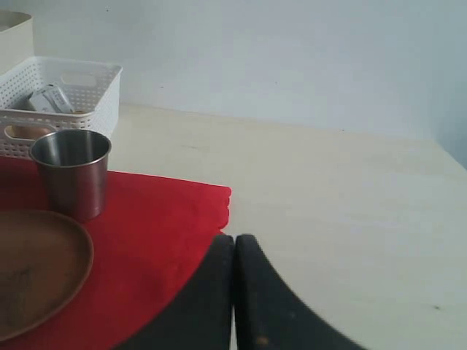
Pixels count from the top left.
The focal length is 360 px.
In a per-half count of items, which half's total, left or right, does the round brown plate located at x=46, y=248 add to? left
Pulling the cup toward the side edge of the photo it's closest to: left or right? left
